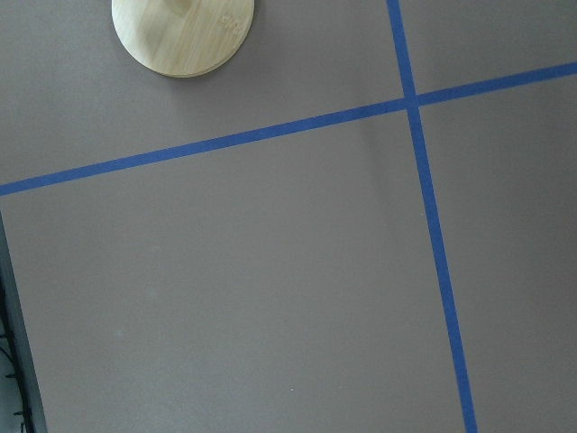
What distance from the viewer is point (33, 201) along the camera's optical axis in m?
0.40

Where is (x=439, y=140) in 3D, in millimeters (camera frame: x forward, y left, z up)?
(358, -128, 67)

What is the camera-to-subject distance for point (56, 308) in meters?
0.40

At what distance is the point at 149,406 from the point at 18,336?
0.476 ft

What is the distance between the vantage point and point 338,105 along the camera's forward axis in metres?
0.36

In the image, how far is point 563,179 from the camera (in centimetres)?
35.0

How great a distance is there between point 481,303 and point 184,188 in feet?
0.92

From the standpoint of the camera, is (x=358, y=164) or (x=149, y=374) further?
(x=149, y=374)

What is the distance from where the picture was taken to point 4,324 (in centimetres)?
40.5

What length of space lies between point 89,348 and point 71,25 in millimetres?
301

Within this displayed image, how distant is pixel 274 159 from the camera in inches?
14.64

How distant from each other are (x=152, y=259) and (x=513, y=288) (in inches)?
12.59

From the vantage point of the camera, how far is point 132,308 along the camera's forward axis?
39.2 cm

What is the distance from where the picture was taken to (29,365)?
0.41m

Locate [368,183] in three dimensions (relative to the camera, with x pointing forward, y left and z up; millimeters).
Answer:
(365, -69, 31)

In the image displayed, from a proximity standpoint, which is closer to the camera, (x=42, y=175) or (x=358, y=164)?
(x=358, y=164)

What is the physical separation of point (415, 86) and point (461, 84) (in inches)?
1.49

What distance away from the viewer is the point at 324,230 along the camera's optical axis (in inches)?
14.61

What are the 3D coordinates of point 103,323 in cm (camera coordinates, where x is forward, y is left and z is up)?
(39.6, 17.5, -9.9)

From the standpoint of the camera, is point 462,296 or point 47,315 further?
point 47,315

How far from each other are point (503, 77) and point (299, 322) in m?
0.27
